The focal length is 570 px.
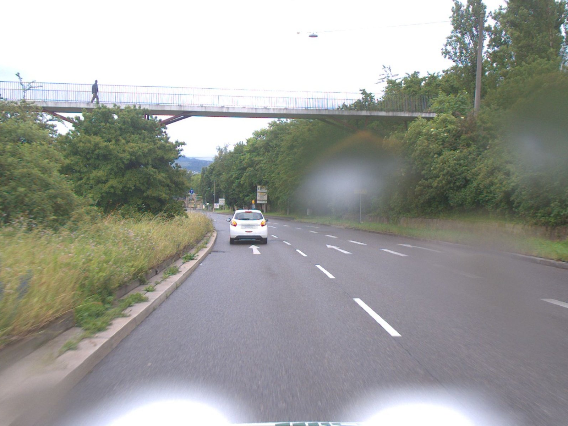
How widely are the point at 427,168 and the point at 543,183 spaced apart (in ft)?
32.2

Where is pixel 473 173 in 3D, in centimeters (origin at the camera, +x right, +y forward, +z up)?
(867, 2611, 171)

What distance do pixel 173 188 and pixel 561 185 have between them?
14.6 metres

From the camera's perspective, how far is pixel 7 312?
526cm

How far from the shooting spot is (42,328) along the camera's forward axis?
5.82m

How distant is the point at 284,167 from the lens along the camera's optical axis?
7902 centimetres

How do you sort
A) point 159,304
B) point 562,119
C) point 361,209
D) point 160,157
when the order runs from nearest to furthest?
1. point 159,304
2. point 562,119
3. point 160,157
4. point 361,209

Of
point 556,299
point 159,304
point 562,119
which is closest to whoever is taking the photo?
point 159,304

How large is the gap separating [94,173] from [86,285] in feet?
47.5

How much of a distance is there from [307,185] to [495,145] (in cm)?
4124

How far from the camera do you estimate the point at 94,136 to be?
2106 centimetres

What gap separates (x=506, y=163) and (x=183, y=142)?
1332 cm

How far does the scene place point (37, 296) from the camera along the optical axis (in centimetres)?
611

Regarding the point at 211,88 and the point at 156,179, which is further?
the point at 211,88

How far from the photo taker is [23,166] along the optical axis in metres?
11.7

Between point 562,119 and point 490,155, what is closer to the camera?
point 562,119

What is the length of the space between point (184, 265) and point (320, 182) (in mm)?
56679

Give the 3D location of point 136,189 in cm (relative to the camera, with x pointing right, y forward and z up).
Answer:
(-546, 2122, 83)

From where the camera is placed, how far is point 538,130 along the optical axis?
23.5 meters

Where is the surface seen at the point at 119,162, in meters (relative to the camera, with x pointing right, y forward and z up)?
(-5.90, 20.60, 1.75)

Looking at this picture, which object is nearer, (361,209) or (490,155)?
(490,155)

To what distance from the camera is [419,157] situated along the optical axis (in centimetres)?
3032

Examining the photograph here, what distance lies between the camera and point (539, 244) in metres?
17.9
